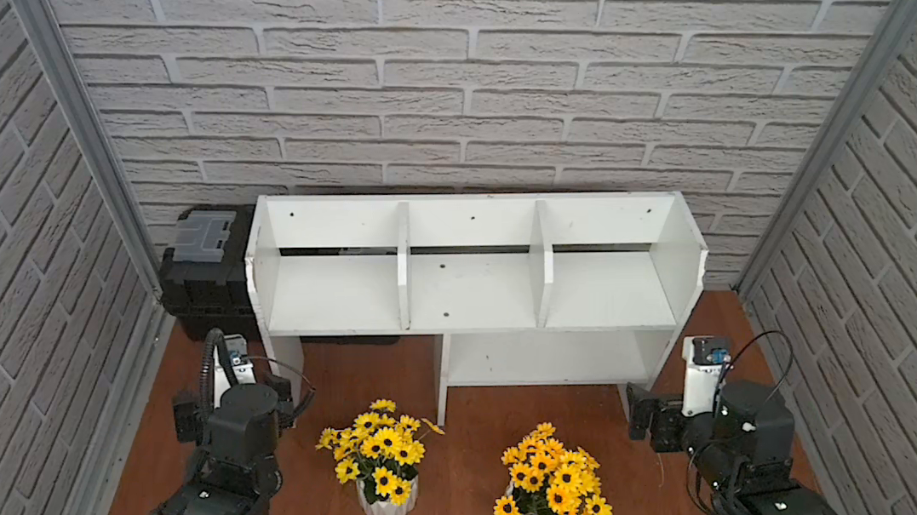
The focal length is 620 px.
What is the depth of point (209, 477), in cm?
62.9
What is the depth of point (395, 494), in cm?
82.3
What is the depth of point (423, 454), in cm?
84.4
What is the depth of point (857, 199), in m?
0.962
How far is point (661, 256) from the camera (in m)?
0.904
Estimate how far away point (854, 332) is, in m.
0.961
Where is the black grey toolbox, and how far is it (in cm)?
(203, 277), 102.6 cm
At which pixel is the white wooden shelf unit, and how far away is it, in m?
(519, 286), 0.894 m
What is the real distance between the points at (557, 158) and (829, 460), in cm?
67.7
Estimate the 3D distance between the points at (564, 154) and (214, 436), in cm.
75.9
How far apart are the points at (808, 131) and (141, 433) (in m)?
1.204
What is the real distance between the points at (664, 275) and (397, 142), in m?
0.486
